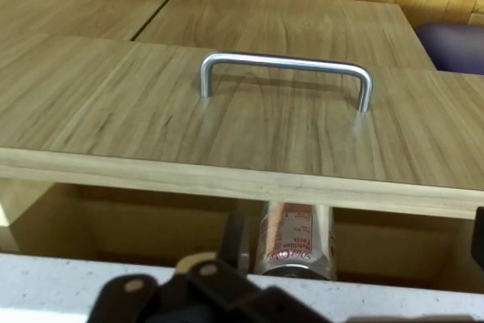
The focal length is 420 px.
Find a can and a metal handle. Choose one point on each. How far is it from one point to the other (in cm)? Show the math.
Can: at (294, 254), depth ≈ 27.4 cm
Metal handle: at (258, 60), depth ≈ 27.2 cm
Offset across the image ≈ 12.8 cm
Depth offset = 27.4 - 27.2 = 0.2 cm
Total distance = sqrt(offset across the image^2 + depth offset^2) = sqrt(12.8^2 + 0.2^2) = 12.8 cm
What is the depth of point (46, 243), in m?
0.321
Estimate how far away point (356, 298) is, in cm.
24.3
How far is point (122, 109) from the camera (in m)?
0.265
